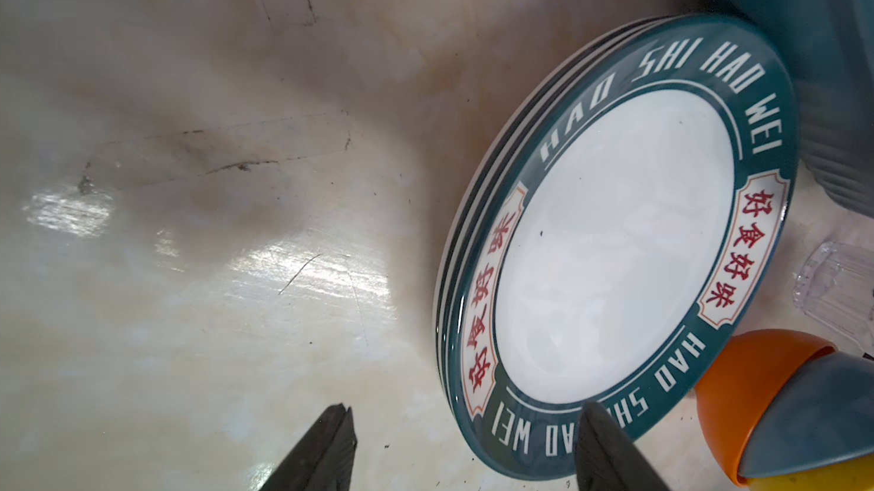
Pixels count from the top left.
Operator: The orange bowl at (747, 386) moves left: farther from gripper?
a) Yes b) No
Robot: b
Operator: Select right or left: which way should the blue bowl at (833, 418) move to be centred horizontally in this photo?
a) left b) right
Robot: a
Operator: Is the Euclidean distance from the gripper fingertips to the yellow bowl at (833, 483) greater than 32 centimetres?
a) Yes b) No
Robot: b
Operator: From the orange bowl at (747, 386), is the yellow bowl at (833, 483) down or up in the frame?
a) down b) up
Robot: a
